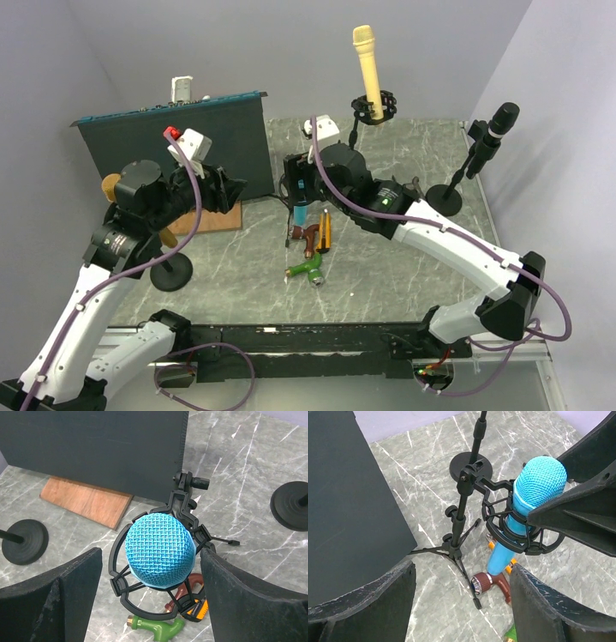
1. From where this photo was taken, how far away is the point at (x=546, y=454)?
about 72.1 cm
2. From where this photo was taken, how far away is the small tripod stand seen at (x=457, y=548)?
about 46.3 cm
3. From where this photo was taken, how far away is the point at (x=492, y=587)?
about 49.6 cm
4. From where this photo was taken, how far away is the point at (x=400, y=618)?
about 11.6 cm
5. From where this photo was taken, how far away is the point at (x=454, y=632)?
about 44.5 cm
